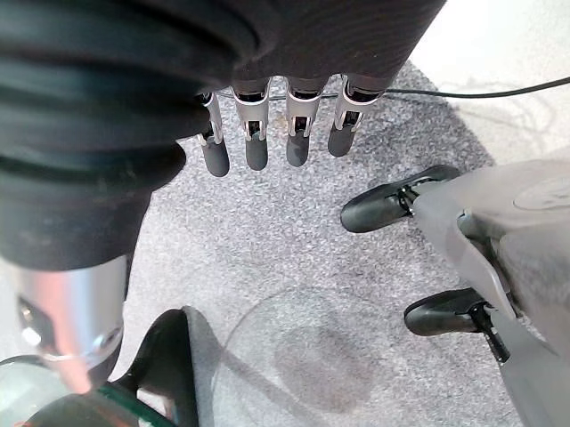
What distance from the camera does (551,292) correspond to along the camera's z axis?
113 millimetres

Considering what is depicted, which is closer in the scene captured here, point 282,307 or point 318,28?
point 318,28

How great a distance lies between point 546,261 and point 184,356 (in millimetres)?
751

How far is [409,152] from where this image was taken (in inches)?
18.86

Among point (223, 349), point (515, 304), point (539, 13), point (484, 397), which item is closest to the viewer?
point (515, 304)

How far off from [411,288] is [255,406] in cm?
50.0

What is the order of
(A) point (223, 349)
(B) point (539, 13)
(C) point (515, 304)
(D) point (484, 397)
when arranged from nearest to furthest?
(C) point (515, 304) → (B) point (539, 13) → (D) point (484, 397) → (A) point (223, 349)

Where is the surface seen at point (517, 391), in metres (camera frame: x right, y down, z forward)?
(0.286, 0.192, 0.325)

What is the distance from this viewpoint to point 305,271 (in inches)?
23.07

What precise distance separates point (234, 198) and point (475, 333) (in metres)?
0.494

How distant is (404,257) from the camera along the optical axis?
1.719ft

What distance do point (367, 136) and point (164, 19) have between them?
50.4 centimetres

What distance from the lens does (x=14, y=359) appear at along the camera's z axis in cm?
28.9

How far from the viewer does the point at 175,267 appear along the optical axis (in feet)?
2.257

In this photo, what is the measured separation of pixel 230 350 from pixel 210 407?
21.4 cm

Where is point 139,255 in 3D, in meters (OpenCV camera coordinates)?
(-0.335, 0.072, 0.714)

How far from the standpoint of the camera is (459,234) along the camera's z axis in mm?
190

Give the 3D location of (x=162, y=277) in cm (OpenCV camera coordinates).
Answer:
(-27.5, 12.8, 71.0)

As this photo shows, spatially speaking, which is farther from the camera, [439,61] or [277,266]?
[277,266]

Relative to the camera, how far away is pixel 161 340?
64.2cm

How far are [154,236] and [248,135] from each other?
1.939 ft

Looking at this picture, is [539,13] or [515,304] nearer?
[515,304]

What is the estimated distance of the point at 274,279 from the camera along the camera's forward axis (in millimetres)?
614
